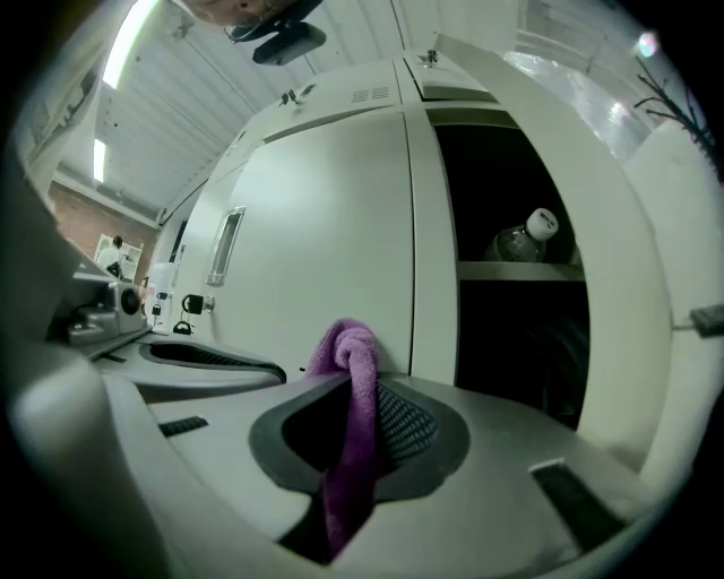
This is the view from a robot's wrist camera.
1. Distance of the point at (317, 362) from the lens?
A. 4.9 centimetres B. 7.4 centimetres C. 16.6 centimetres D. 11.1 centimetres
D. 11.1 centimetres
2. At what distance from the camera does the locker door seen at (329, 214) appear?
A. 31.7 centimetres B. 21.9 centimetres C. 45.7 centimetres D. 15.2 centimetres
D. 15.2 centimetres
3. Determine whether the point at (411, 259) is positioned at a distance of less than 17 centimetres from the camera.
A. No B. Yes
B. Yes
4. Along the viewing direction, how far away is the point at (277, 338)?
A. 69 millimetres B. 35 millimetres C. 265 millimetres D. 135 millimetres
D. 135 millimetres
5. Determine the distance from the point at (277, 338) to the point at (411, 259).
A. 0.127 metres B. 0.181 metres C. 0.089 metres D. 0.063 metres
A. 0.127 metres
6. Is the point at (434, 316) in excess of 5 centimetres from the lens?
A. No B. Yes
B. Yes
